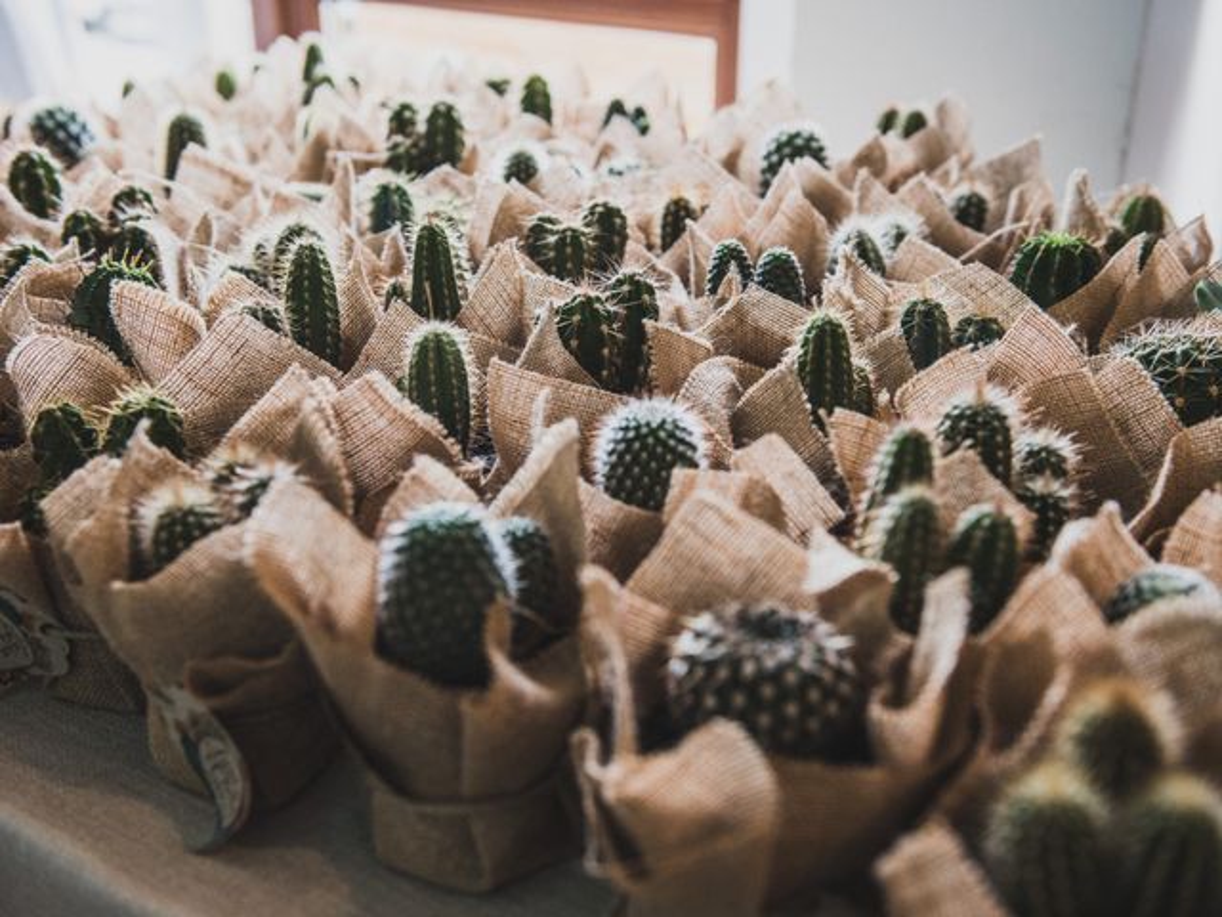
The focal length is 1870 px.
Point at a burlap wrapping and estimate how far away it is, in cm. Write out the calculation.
Pixel: (430, 732)
Edge pixels: (300, 488), (514, 877)
Size in the image = √((514 − 300)² + (877 − 488)²) = 444 px
Real size ≈ 11.6 cm
Depth = focal length × real size ÷ size in the image = 1870 × 11.6 ÷ 444 = 48.9 cm
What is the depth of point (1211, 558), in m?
0.527
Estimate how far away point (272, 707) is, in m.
0.523
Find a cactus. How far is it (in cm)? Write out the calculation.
Pixel: (768, 679)
Edge pixels: (671, 650), (863, 705)
Size in the image = √((863 − 671)² + (705 − 650)²) = 200 px
Real size ≈ 4.9 cm
Depth = focal length × real size ÷ size in the image = 1870 × 4.9 ÷ 200 = 45.8 cm
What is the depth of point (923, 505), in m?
0.516
